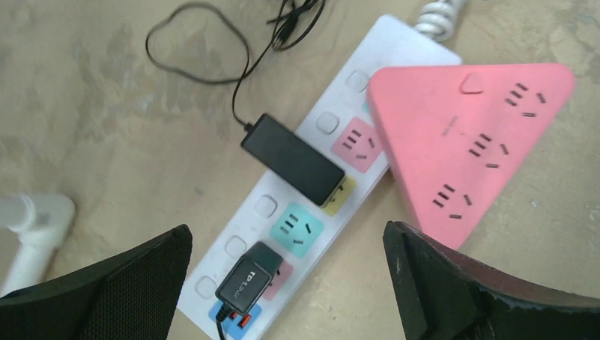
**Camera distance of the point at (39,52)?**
14.1 inches

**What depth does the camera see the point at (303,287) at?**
11.1 inches

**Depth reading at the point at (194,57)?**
12.7 inches

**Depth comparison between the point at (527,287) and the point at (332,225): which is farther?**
The point at (332,225)

